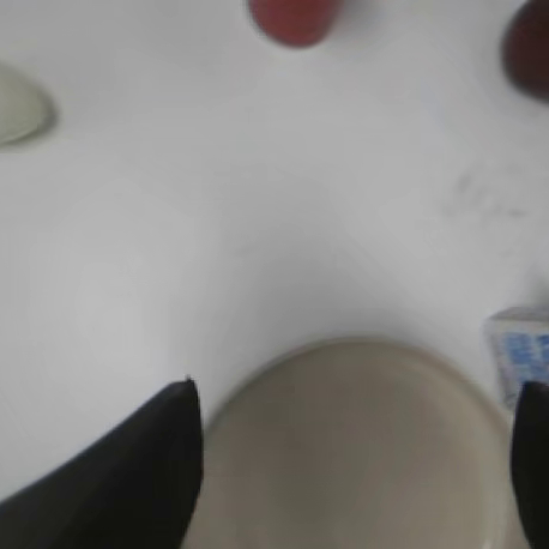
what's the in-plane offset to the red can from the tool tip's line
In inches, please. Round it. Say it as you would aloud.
Left one inch and up three inches.

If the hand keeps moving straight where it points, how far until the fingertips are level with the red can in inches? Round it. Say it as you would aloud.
Ten inches.

